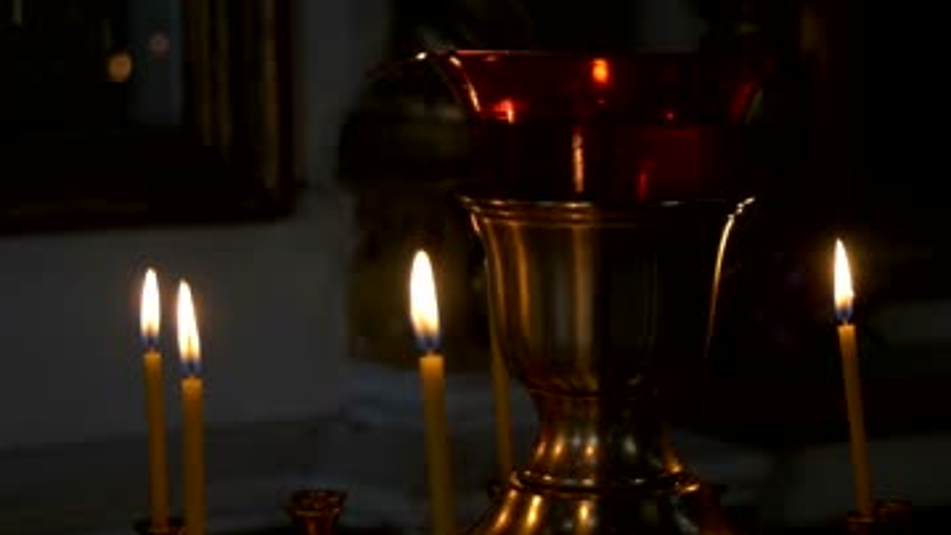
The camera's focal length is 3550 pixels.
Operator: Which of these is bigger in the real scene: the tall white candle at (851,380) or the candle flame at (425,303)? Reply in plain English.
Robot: bigger is the tall white candle
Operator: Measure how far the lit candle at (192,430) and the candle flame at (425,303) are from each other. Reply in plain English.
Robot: Around 0.5 ft, point to point.
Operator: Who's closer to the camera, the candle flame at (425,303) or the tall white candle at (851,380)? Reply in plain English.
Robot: The nearer one is the candle flame.
